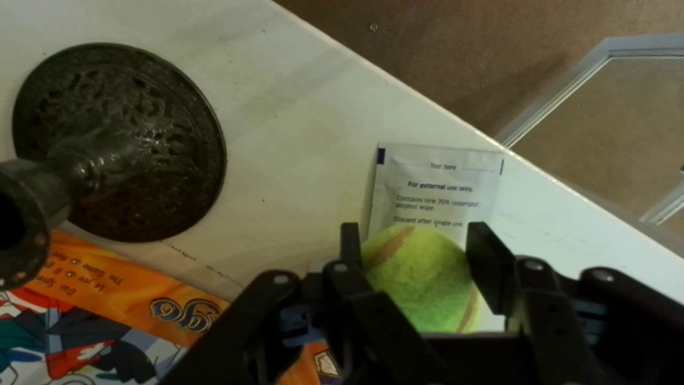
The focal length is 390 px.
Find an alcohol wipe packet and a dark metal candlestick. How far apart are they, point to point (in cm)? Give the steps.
Alcohol wipe packet: pixel (435, 184), depth ≈ 19.5 cm
Dark metal candlestick: pixel (123, 145), depth ≈ 15.9 cm
Gap in the image plane ≈ 13.6 cm
Depth gap = 19.5 − 15.9 = 3.6 cm
Straight-line distance = √(gap in the image plane² + depth gap²) = √(13.6² + 3.6²) = 14.1 cm
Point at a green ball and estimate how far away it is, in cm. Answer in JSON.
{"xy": [419, 277], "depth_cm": 15.1}
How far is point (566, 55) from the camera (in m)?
1.211
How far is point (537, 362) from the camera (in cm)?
7.7
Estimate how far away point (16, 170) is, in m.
0.108
